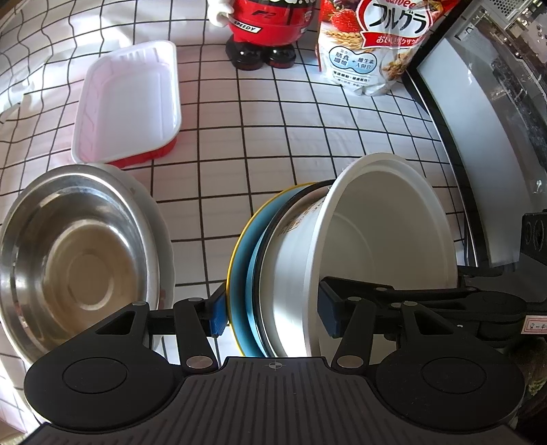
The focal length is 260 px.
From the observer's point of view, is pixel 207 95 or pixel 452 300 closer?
pixel 452 300

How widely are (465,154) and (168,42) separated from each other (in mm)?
416

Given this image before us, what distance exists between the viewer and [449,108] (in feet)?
0.92

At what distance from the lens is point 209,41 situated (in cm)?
27.8

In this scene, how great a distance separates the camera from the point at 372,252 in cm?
17.3

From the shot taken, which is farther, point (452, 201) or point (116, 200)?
point (452, 201)

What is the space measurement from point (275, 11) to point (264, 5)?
0.01 metres

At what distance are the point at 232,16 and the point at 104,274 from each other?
0.29 meters

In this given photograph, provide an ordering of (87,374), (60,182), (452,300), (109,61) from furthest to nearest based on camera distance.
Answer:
(109,61) → (60,182) → (452,300) → (87,374)

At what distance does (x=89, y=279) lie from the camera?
186 millimetres

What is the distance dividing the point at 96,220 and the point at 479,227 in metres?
0.44

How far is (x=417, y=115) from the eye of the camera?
33.4cm

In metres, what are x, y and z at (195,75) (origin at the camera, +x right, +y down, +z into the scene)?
(-0.098, -0.185, 0.271)

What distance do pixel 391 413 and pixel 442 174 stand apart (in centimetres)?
37.2

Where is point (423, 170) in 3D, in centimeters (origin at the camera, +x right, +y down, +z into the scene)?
(20.8, -7.4, 30.5)

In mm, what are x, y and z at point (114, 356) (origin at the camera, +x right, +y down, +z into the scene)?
(-45, 37, 54)

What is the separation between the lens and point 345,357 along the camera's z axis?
2.39 inches

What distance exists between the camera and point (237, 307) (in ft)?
0.39

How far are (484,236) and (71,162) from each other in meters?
0.51

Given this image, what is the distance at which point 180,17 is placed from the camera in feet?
0.77

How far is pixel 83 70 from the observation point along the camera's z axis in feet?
0.72

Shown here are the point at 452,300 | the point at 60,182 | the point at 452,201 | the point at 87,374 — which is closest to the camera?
the point at 87,374
